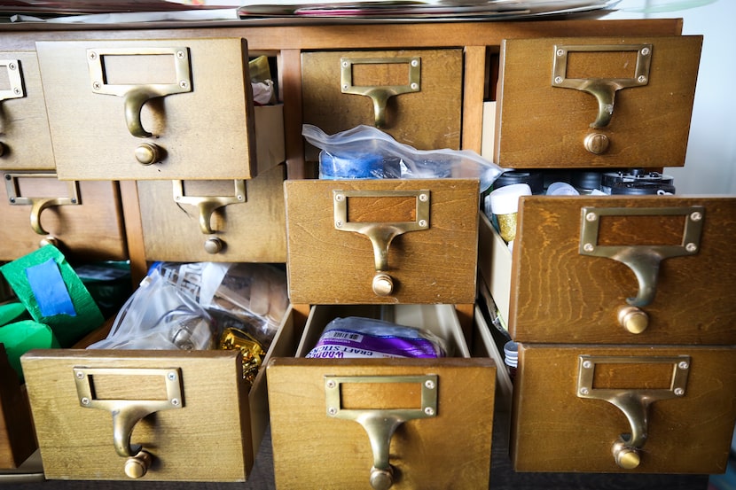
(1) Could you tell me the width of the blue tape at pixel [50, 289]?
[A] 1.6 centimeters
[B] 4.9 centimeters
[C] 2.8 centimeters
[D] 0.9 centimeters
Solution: C
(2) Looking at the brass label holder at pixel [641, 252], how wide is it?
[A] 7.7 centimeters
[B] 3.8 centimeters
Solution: A
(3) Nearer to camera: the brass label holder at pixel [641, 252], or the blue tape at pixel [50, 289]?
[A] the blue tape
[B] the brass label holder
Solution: B
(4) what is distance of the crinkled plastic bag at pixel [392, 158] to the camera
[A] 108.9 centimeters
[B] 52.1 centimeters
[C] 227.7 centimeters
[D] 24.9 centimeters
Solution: B
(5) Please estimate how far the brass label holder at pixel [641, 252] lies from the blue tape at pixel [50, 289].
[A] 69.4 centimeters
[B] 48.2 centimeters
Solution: B
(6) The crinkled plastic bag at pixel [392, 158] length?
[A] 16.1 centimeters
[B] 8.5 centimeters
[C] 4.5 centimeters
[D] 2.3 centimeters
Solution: A
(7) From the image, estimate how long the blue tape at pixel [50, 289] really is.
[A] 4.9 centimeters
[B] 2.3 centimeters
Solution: A
